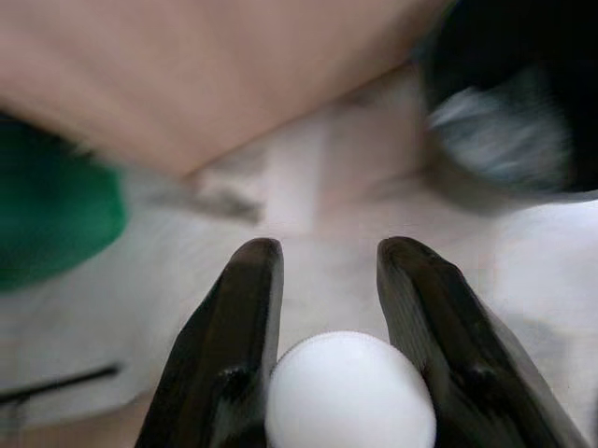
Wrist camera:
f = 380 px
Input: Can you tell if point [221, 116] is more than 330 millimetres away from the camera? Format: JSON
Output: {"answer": true}
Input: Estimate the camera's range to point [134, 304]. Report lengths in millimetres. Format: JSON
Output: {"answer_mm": 824}
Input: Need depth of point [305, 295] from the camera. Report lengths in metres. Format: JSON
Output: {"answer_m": 0.734}
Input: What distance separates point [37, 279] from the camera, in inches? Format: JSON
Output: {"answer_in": 34.2}
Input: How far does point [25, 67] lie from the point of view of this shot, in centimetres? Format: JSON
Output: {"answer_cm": 36.5}
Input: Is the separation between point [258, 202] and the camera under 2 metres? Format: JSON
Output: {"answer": true}
